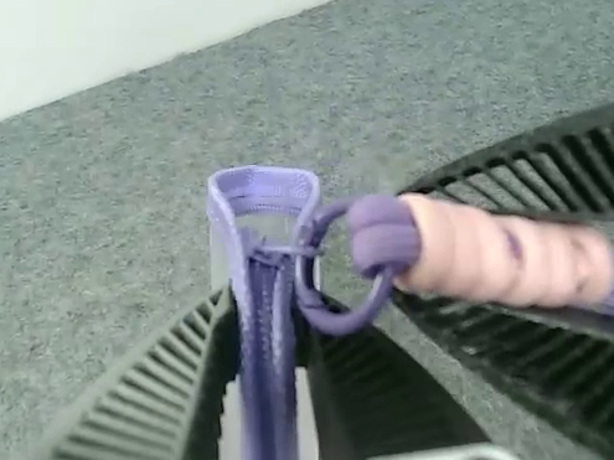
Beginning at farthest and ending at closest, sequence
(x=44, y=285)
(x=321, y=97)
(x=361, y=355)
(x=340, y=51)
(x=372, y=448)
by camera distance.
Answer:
1. (x=340, y=51)
2. (x=321, y=97)
3. (x=44, y=285)
4. (x=361, y=355)
5. (x=372, y=448)

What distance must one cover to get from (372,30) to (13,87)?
1.127 feet

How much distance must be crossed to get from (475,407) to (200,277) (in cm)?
19.1

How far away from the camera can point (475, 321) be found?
0.349ft

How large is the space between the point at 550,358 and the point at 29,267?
371 mm

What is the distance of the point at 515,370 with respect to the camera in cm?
10.1

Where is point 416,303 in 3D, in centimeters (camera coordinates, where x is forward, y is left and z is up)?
(11.1, -2.1, -1.4)

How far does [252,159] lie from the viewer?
0.450 m

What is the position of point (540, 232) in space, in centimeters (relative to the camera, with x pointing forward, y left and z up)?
(10.3, -4.2, 0.0)

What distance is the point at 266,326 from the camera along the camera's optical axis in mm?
124

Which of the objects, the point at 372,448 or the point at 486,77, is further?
the point at 486,77

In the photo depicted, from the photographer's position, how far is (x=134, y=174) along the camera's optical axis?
1.449ft

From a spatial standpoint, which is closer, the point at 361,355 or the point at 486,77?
the point at 361,355

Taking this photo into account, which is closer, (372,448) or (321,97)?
(372,448)

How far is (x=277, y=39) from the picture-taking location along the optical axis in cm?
55.7

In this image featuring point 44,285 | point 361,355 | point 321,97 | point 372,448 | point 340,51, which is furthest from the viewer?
point 340,51

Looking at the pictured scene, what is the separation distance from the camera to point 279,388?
0.117 metres

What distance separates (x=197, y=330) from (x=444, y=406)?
5.0 cm

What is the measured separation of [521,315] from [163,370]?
6.6 cm

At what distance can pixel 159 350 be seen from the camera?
0.349 feet

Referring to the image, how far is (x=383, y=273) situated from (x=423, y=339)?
26.8 cm

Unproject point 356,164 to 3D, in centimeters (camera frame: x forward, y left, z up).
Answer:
(44.9, -4.0, 5.3)

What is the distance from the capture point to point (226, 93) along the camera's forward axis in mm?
504
